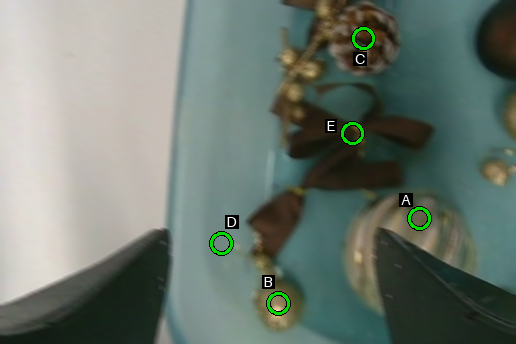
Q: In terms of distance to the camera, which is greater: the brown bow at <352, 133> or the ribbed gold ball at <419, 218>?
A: The brown bow sits farther back.
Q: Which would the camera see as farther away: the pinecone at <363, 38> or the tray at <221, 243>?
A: Probably the tray.
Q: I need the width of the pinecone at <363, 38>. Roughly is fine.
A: About 4 cm.
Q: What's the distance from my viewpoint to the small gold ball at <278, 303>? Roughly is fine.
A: The camera is 33 cm from the small gold ball at <278, 303>.
